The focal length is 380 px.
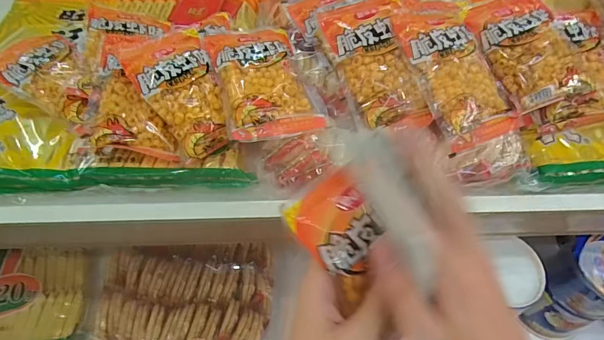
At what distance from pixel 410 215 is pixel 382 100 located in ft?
0.663

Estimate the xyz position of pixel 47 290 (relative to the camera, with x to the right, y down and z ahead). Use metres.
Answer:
(-0.425, 0.201, 0.636)

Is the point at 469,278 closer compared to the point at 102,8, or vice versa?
the point at 469,278

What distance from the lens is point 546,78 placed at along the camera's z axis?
425 mm

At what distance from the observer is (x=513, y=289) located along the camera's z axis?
1.693ft

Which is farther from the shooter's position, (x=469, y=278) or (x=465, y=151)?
(x=465, y=151)

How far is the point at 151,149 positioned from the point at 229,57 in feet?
0.453

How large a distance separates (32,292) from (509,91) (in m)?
0.770

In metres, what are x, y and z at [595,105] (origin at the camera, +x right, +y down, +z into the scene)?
(0.345, -0.076, 0.449)

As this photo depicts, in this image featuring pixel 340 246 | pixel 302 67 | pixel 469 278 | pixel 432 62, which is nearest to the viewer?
pixel 469 278

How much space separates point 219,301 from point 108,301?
17.0cm

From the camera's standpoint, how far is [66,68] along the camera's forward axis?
1.530ft

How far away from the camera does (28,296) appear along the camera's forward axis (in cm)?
62.6

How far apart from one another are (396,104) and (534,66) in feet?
0.534

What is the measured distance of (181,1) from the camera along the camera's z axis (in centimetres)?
59.0

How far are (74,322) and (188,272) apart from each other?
0.194m

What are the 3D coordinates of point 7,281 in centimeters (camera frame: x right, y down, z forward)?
(-49.3, 18.6, 63.8)

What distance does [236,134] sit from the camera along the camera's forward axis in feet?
1.293

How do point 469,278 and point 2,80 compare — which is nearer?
point 469,278

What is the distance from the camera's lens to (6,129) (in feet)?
1.506

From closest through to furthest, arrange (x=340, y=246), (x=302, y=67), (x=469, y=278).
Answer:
(x=469, y=278), (x=340, y=246), (x=302, y=67)

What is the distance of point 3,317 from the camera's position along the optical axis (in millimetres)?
608

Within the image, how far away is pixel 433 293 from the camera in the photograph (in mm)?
232
